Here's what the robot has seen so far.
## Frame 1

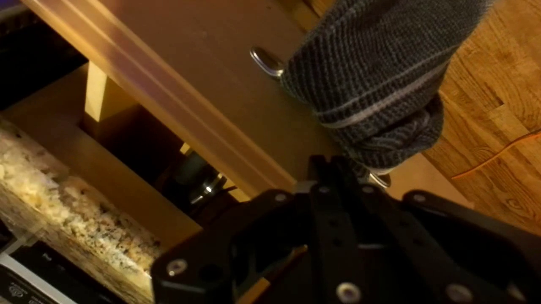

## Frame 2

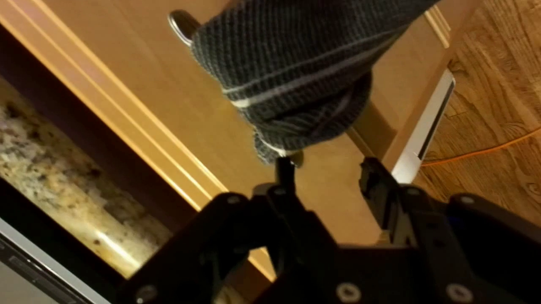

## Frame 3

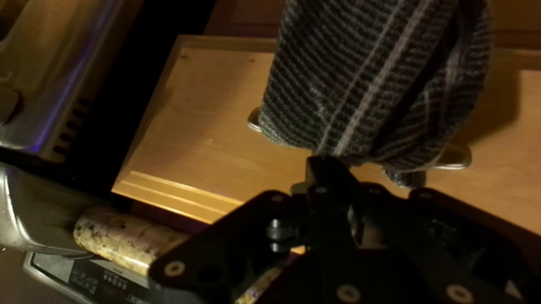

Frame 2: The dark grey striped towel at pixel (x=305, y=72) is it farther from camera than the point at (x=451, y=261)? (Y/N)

Y

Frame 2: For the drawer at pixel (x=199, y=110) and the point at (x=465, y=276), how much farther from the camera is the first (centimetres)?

11.3cm

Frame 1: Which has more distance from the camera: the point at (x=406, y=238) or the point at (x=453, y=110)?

The point at (x=453, y=110)

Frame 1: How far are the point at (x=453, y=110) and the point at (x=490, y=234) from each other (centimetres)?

103.8cm

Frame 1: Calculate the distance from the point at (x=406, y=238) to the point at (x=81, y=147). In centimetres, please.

27.7cm

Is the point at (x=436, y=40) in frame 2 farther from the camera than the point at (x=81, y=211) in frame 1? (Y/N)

Y

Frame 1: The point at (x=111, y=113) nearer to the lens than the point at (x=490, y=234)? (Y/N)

N

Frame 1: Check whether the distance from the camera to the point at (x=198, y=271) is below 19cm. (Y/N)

Y

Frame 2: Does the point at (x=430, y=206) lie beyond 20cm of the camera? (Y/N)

N

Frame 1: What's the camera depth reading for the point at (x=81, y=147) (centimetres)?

27.3cm

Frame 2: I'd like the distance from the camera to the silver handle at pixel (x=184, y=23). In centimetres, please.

19.4cm

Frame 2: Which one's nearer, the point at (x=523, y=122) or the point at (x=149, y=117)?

The point at (x=149, y=117)

